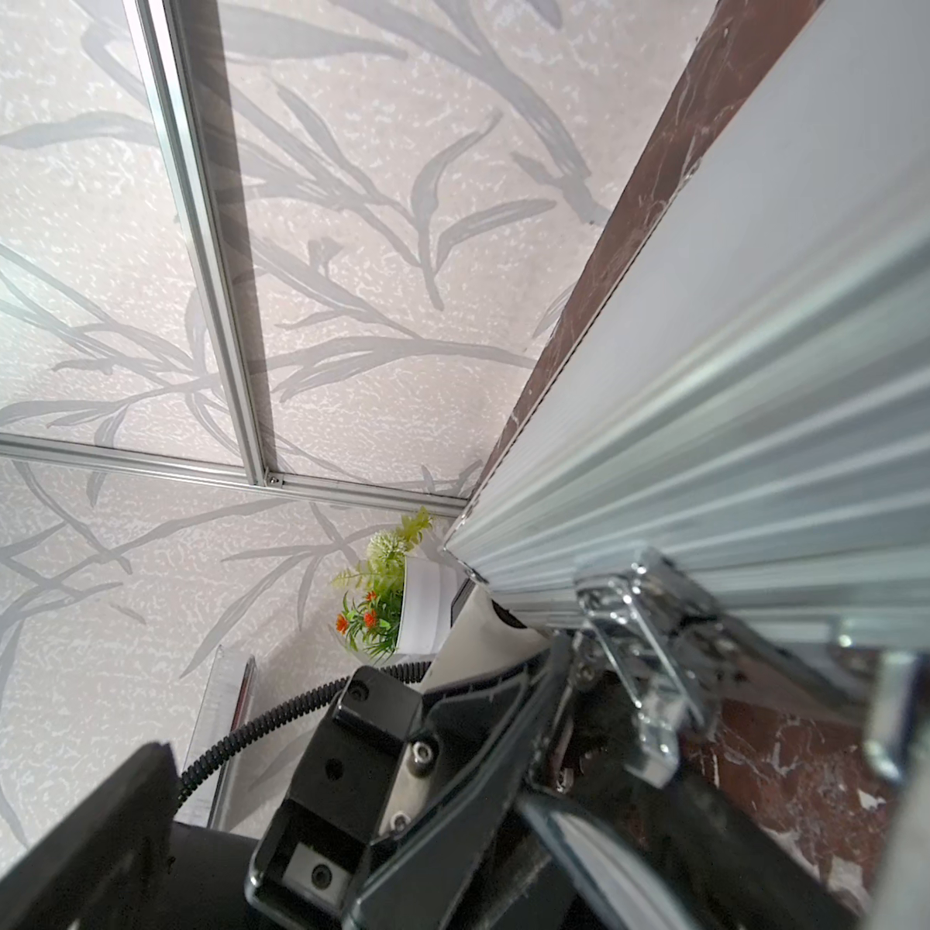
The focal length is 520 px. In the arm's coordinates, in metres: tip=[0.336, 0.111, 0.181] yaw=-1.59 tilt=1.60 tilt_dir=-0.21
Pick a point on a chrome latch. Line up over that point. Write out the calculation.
Chrome latch: at (648, 645)
Going straight down, the gripper lands at: (582, 794)
Error right in the picture ~ 0.029 m
Error up in the picture ~ 0.004 m
Picture right, in the arm's axes = (cos(yaw), sin(yaw)) = (cos(-1.59), sin(-1.59)) = (-0.019, -1.000)
Picture up, in the arm's axes = (-sin(yaw), cos(yaw)) = (1.000, -0.019)
Move = error right * picture right + error up * picture up = 0.029 * (-0.019, -1.000) + 0.004 * (1.000, -0.019) = (0.003, -0.029) m
Goal = tip + move = (0.336, 0.111) + (0.003, -0.029) = (0.339, 0.082) m
Distance to move = sqrt(0.003**2 + (-0.029)**2) = 0.029 m
Already lined up (within 0.02 m)? 0.029 >= 0.02, so no
